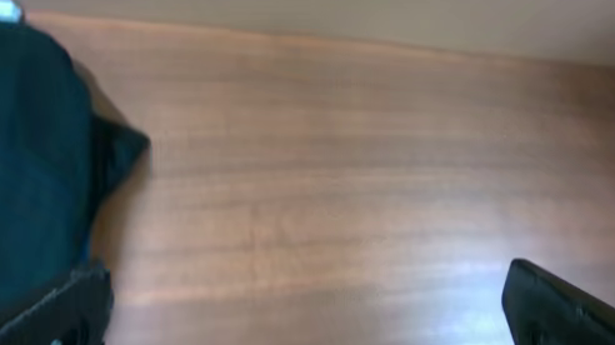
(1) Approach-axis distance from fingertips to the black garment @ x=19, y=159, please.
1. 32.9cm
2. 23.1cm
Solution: 2. 23.1cm
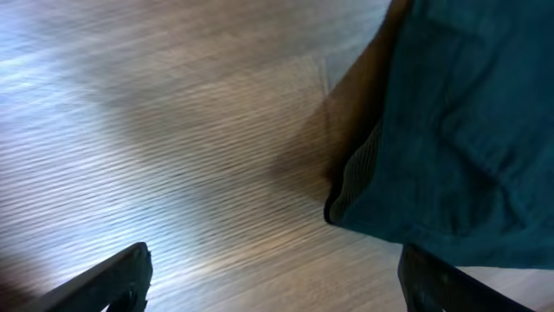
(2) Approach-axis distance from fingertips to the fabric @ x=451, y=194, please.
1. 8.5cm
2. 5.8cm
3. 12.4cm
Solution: 1. 8.5cm
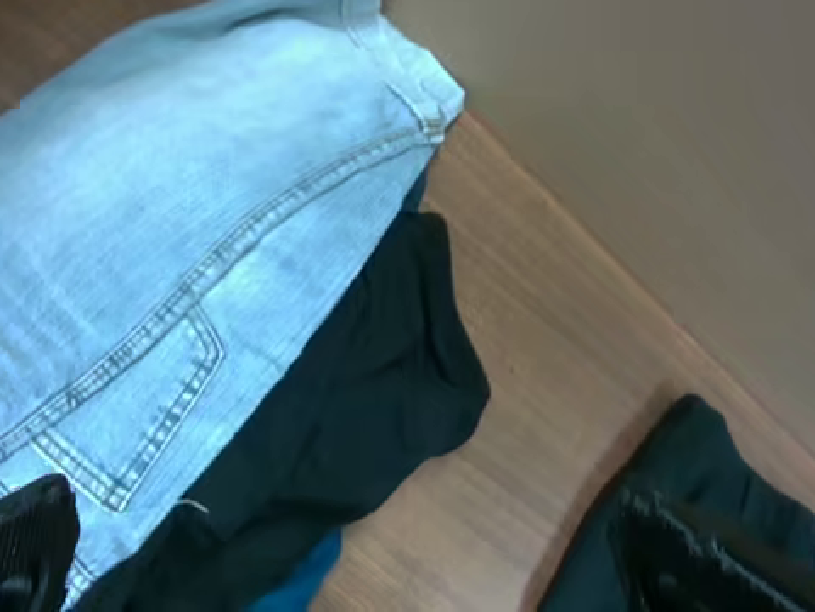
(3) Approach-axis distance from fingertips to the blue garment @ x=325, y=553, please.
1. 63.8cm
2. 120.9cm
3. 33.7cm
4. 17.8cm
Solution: 4. 17.8cm
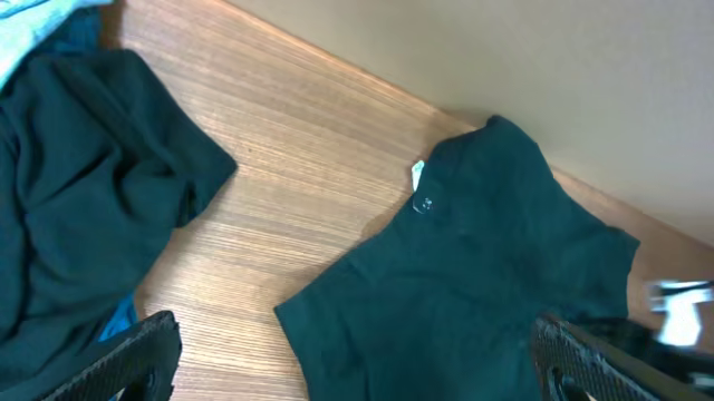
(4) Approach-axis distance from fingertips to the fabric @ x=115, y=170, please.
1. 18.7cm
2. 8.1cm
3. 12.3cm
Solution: 1. 18.7cm
